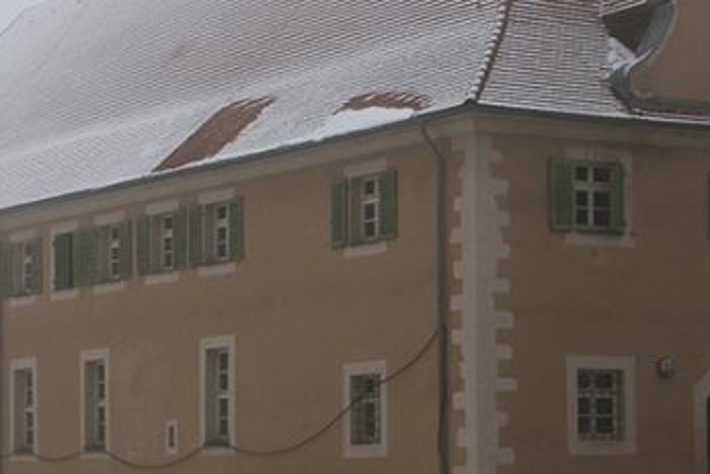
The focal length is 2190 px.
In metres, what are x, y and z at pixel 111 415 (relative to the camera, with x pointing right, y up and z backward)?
(-4.06, -2.98, -36.61)

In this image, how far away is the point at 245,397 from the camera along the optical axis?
3303 centimetres

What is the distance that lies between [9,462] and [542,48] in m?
14.5

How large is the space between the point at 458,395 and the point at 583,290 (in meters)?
2.35

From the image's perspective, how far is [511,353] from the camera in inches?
1135

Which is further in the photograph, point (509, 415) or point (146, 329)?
point (146, 329)

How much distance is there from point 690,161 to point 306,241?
562cm

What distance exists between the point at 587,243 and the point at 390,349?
3.05 metres

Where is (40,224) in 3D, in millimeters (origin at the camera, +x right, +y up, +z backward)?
(-5662, 221, -39288)

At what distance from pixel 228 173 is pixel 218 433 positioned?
13.2 feet

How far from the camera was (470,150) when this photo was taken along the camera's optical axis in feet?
95.0

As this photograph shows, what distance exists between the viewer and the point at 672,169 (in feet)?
100

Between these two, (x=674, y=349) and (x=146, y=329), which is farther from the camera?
(x=146, y=329)

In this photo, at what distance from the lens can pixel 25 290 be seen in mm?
39681

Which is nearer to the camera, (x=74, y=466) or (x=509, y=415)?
(x=509, y=415)

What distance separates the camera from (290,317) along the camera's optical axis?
3211 centimetres

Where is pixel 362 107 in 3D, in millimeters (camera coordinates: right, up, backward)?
(102, 1846, -31276)

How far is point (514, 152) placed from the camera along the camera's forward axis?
29275 millimetres

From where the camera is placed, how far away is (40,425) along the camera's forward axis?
38.9 metres

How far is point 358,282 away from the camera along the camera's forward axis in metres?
30.8

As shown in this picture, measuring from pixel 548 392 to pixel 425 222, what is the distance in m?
2.82
